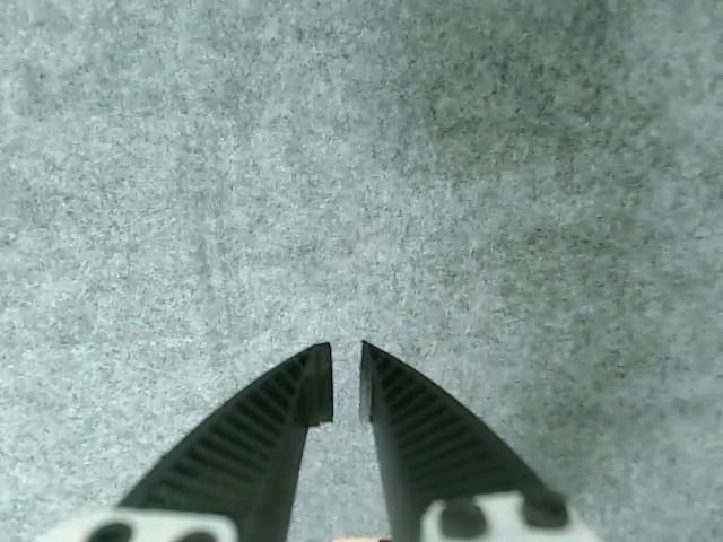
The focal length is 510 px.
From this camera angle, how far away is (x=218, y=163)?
19.5cm

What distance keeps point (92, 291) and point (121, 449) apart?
0.080 meters

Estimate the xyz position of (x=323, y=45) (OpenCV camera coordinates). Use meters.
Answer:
(-0.013, -0.080, 0.181)

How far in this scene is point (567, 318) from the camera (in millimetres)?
218

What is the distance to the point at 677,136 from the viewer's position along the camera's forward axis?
0.635ft

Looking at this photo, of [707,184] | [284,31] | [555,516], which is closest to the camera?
[555,516]

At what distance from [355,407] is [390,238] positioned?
0.264 feet

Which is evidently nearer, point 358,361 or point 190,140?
point 190,140

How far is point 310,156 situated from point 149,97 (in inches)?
2.41

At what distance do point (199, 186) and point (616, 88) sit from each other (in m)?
0.160

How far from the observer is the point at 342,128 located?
7.50 inches

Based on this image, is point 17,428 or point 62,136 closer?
point 62,136

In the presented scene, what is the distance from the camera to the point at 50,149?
19.2cm

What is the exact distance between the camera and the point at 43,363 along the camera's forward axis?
0.223 metres

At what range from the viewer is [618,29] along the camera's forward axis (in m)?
0.181

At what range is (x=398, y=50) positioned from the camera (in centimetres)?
18.2

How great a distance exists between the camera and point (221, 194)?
199 mm

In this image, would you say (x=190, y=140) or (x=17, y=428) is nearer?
(x=190, y=140)

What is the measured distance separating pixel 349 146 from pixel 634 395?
0.555ft

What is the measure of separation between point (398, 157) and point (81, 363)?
0.533ft

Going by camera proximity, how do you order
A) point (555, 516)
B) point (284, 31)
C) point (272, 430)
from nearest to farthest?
point (555, 516) < point (272, 430) < point (284, 31)

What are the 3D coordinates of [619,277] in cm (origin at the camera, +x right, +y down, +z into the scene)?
(10.8, 0.2, 21.2)

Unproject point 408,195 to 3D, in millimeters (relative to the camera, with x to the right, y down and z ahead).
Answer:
(19, -30, 200)
